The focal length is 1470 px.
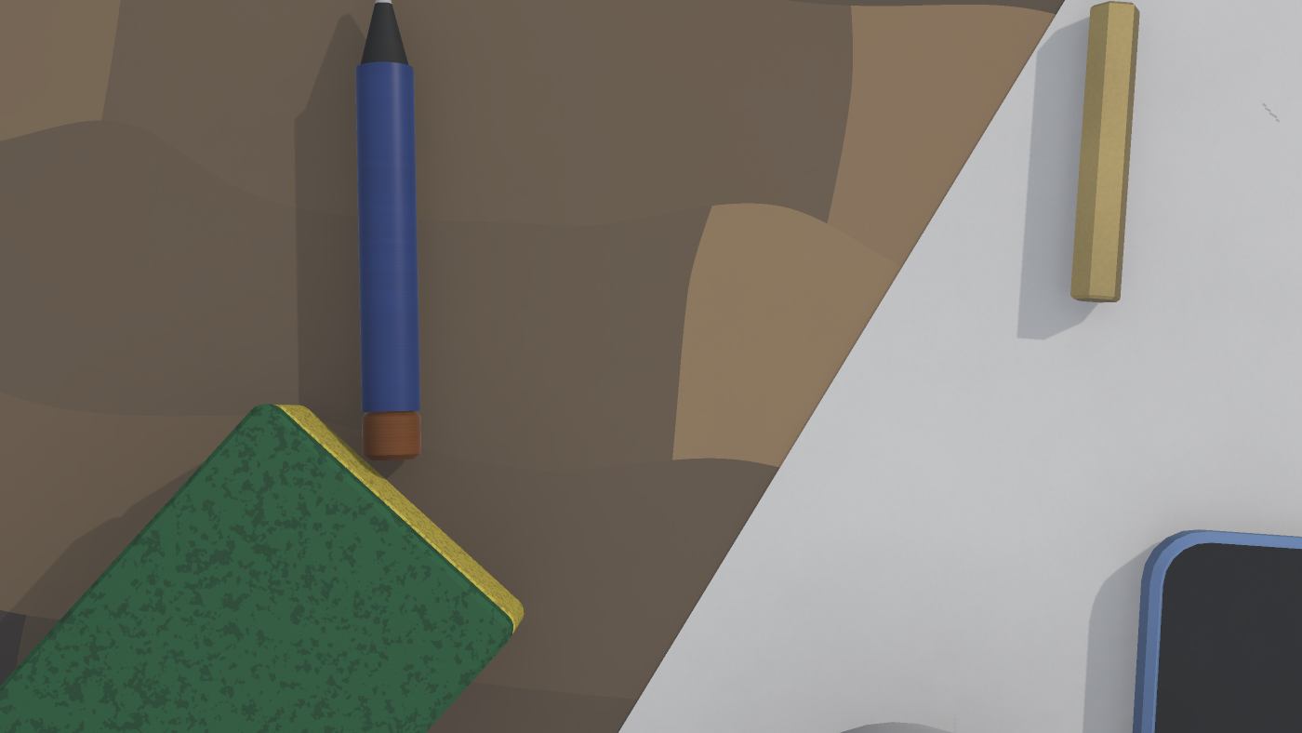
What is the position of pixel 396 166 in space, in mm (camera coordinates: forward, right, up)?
(280, -48, 38)

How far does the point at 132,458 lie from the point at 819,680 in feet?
0.463

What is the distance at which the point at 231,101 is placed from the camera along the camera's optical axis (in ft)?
0.954

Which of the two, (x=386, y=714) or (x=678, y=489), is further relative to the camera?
(x=678, y=489)

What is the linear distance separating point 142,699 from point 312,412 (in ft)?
0.201

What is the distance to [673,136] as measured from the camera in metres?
0.290

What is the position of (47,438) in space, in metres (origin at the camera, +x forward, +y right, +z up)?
(0.289, -0.118, -0.014)

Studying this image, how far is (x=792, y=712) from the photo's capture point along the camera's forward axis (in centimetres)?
28.6

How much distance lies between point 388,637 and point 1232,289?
174mm

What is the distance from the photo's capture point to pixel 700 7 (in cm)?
29.1

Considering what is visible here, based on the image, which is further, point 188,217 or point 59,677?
point 188,217

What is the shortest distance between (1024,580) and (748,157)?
9.9cm

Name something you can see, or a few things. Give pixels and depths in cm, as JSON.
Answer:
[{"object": "marker", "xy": [388, 244], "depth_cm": 27.8}]

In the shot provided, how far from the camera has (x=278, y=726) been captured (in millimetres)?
259

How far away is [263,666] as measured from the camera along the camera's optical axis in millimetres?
259

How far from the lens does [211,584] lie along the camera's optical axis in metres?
0.260

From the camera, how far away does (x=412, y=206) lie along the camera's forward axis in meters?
0.282
